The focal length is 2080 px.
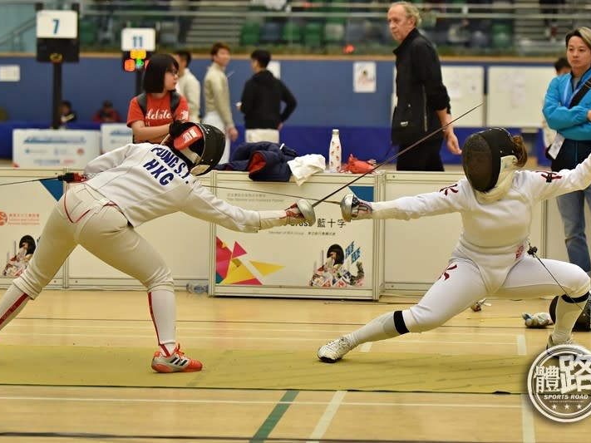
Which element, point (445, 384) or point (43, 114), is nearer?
point (445, 384)

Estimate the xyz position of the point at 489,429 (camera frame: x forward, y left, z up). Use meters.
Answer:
(8.24, -0.77, -0.82)

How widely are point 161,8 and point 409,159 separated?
2536cm

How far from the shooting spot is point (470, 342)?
12.2 m

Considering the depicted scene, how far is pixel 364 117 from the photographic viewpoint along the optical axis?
4236 centimetres

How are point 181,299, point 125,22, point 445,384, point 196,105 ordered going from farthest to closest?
point 125,22 → point 196,105 → point 181,299 → point 445,384

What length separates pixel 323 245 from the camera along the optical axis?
1515 centimetres

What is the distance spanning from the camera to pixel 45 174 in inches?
618

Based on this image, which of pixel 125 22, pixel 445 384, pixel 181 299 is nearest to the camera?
pixel 445 384

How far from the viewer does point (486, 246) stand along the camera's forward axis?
10.4 m

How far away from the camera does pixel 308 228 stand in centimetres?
1522

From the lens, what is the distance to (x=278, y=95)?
2261cm

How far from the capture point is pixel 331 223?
15081 mm

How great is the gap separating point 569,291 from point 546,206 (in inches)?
201

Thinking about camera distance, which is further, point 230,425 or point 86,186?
point 86,186

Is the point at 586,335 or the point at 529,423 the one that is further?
the point at 586,335

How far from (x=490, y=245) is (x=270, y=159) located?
470cm

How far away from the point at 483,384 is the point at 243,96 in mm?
13000

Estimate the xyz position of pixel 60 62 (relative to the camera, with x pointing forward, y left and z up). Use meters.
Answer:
(28.61, 3.24, 2.19)

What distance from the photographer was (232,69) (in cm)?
4188

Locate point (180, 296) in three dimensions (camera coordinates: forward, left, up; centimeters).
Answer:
(1542, 85, -56)

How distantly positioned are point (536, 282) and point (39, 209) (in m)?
6.20

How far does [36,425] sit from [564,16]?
32878 millimetres
